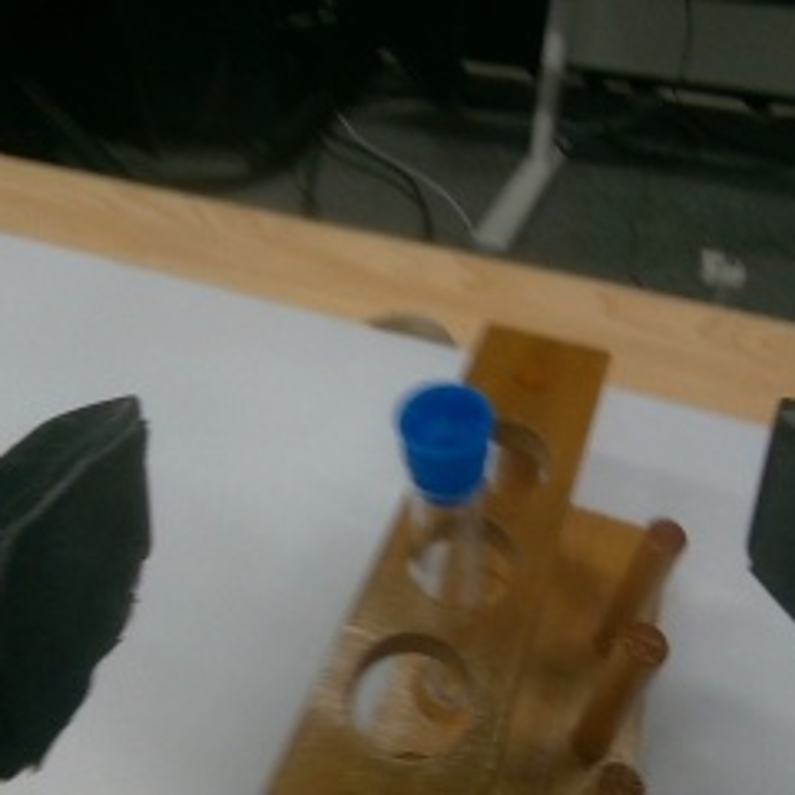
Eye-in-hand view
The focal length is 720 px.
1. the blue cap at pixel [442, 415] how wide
1.3 cm
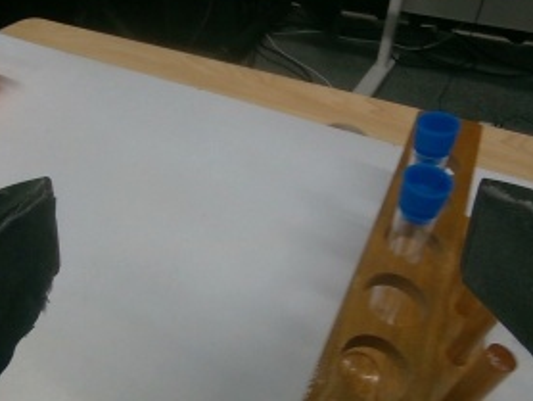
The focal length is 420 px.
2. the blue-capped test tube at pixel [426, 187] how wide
1.4 cm
